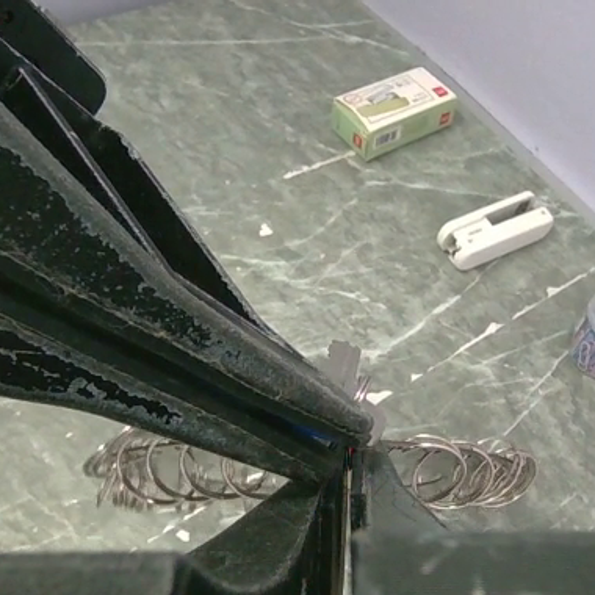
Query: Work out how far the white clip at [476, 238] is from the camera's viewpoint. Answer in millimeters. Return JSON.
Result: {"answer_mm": 516}
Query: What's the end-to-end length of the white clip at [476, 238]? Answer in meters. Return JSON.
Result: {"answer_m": 0.100}
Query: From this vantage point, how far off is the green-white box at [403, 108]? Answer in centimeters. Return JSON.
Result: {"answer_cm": 56.9}
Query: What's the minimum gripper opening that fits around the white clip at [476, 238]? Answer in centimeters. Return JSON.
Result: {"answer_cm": 4.3}
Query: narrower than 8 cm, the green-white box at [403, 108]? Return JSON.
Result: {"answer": true}
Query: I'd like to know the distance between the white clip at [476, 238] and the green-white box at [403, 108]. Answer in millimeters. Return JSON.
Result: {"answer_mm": 155}
